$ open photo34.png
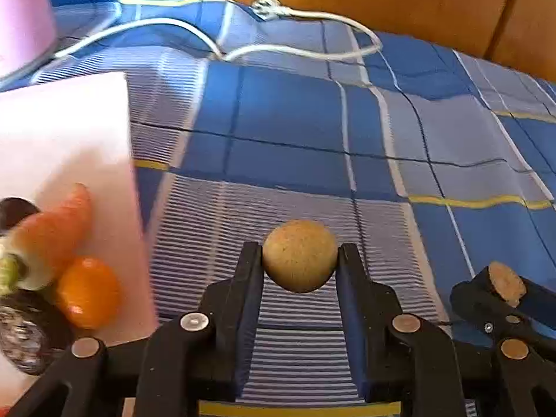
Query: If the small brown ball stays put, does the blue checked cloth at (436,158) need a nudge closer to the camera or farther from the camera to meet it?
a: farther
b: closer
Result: b
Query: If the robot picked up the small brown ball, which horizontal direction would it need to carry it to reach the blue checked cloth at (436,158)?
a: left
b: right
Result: b
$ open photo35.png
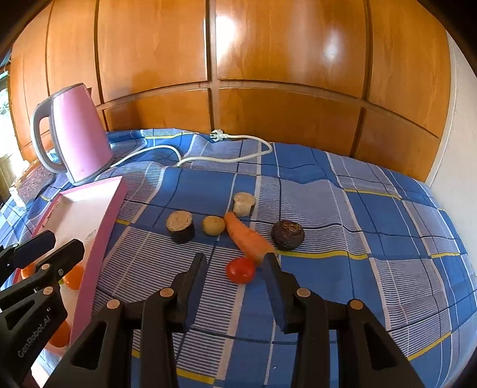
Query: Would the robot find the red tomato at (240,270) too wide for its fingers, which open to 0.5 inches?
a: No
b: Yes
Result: b
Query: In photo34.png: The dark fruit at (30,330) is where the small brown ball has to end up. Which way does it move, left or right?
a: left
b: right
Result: a
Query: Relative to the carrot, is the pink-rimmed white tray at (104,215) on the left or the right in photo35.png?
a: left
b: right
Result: a
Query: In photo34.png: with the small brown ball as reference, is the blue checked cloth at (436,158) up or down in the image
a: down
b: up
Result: b
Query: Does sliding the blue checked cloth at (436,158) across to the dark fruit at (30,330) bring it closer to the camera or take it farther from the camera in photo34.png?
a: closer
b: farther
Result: a
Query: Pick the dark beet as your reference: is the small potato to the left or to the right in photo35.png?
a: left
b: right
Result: a
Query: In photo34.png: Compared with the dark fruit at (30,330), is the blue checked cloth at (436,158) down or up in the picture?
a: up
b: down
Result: a
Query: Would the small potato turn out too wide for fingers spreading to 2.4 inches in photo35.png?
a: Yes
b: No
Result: b
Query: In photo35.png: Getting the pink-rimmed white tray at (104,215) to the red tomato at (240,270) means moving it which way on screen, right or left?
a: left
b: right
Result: b
